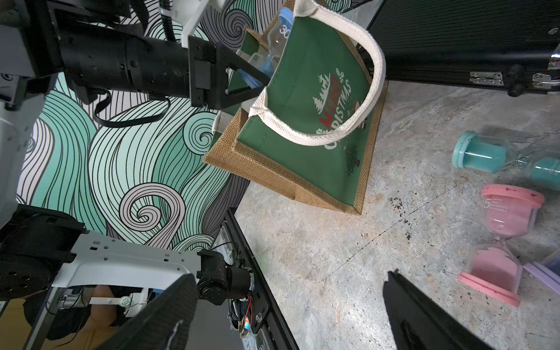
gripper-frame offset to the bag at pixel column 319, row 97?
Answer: Right: 45 mm, up: 54 mm, forward: 216 mm
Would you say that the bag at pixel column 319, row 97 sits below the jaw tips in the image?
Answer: No
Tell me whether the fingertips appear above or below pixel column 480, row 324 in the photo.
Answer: Above
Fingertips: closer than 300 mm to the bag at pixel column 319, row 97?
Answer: Yes
